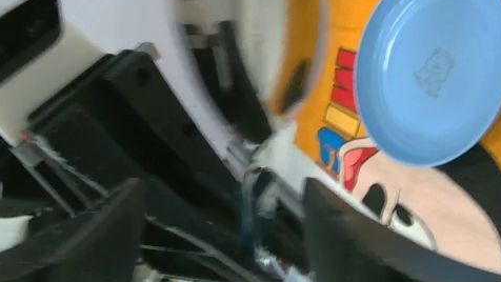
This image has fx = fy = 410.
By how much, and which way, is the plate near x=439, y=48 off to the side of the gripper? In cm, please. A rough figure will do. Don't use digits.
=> Right: twenty-one centimetres
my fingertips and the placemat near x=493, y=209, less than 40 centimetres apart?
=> Yes
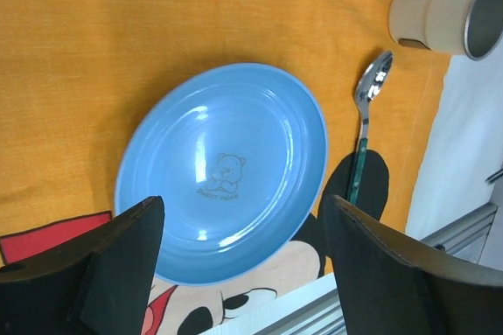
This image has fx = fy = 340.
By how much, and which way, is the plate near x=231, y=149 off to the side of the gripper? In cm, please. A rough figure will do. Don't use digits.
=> Left: one centimetre
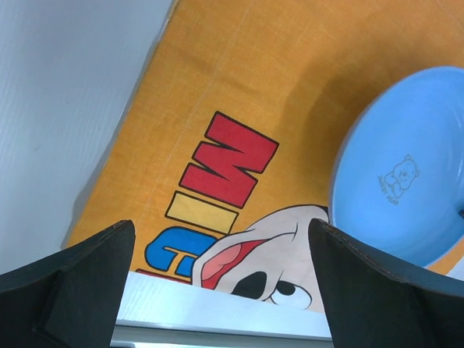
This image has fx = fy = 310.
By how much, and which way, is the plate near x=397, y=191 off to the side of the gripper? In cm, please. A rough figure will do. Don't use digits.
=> Right: eighteen centimetres
